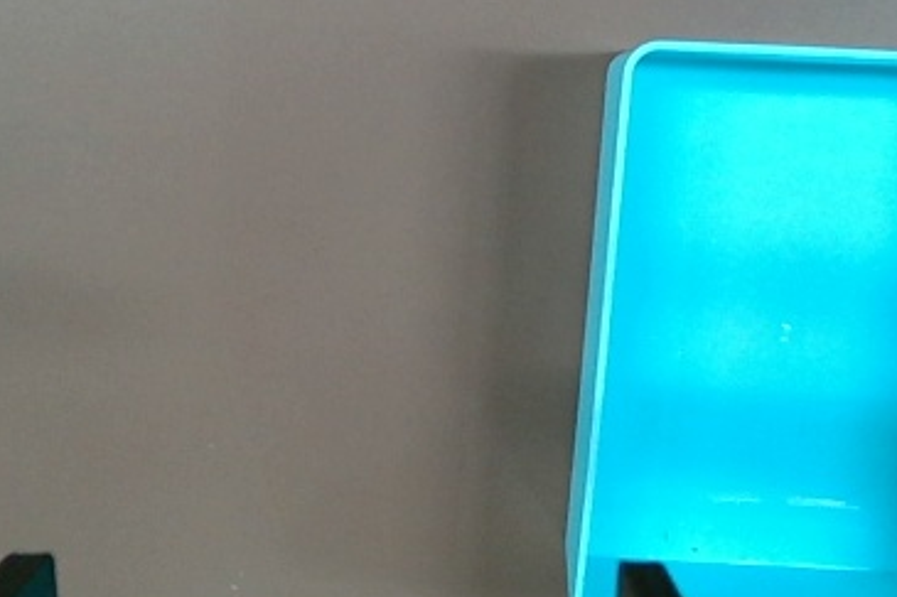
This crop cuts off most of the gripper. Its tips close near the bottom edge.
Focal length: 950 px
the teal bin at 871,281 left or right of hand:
Right
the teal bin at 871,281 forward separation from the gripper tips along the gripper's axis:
35.6 cm
